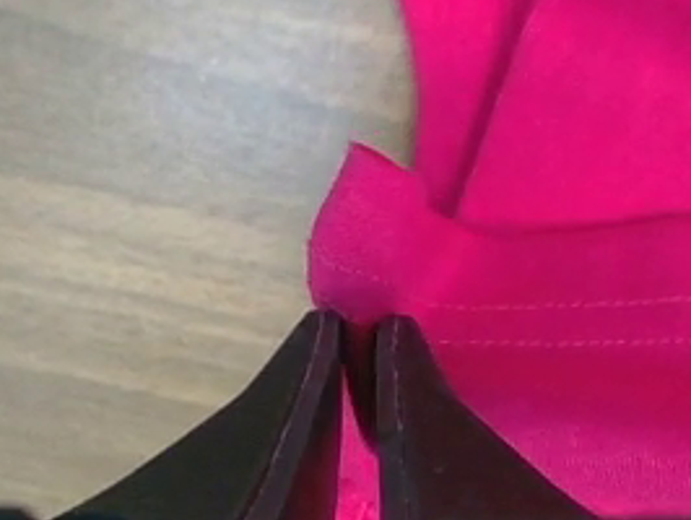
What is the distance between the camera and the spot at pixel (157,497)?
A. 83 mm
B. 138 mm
A.
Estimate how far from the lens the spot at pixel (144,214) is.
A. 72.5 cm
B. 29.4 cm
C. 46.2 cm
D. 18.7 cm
D.
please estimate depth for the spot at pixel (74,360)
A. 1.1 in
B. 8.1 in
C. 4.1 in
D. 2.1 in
B.
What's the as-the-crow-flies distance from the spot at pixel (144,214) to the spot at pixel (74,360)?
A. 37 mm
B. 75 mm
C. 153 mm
A.
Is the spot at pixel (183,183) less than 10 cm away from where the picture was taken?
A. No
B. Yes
A.
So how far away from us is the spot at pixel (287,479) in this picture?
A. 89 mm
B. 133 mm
A.
